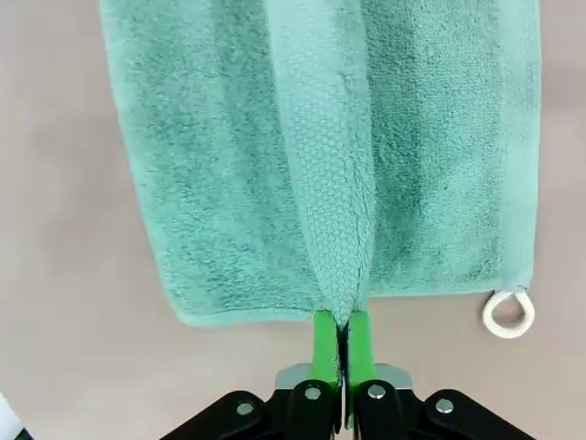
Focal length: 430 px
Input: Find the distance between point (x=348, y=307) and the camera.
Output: 142 mm.
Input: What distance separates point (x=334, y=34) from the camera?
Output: 144 mm.
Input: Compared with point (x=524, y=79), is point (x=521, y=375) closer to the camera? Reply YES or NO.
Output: NO.
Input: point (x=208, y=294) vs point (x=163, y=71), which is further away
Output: Point (x=208, y=294).
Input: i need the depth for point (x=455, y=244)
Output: 189 mm.
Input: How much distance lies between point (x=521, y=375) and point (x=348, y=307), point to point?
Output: 151 mm.
